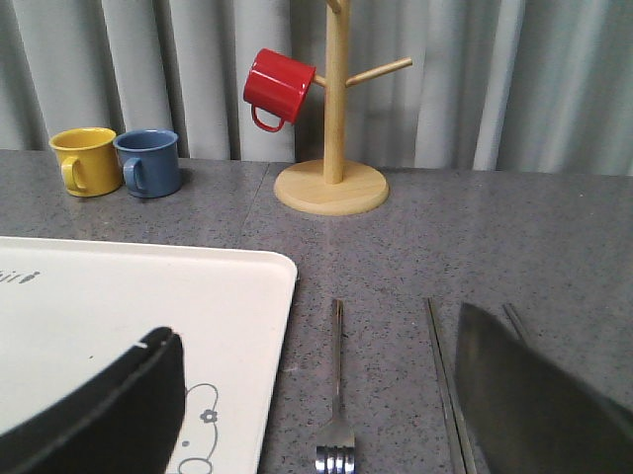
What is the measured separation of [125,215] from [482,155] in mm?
479

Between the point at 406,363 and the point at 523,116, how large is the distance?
1.488ft

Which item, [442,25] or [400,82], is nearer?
[442,25]

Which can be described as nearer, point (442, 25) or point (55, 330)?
point (55, 330)

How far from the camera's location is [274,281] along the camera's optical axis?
0.456 metres

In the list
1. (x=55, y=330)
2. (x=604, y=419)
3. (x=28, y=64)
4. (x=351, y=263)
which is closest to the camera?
(x=604, y=419)

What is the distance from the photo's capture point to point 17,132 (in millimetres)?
740

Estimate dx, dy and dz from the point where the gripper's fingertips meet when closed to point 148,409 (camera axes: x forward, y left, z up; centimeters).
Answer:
(-2.2, 3.5, -0.4)

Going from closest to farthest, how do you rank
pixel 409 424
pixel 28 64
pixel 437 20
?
pixel 409 424 < pixel 437 20 < pixel 28 64

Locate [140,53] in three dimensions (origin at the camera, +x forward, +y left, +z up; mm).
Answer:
(665, 233, 233)

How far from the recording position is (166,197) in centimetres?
60.9

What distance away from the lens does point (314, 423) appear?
32.7cm

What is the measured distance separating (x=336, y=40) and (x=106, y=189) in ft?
1.099

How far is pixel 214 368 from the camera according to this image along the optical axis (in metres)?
0.365

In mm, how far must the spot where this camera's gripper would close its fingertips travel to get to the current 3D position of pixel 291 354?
275

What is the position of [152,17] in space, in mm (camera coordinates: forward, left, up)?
(658, 215, 280)

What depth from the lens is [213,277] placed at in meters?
0.461

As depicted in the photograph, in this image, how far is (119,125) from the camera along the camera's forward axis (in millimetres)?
742

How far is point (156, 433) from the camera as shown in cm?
9.9

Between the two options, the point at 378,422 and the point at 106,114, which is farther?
the point at 106,114

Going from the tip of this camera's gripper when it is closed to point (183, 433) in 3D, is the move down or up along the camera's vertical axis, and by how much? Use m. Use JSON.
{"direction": "down", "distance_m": 0.103}

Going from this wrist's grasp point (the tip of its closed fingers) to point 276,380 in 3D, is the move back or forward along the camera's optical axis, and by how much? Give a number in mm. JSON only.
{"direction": "forward", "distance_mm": 242}

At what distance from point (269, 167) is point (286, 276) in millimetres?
272

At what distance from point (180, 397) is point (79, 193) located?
56.2 cm

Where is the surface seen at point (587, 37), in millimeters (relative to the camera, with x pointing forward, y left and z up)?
(606, -339, 233)

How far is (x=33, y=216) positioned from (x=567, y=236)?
1.966 feet

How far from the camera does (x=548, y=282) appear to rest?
1.521 feet
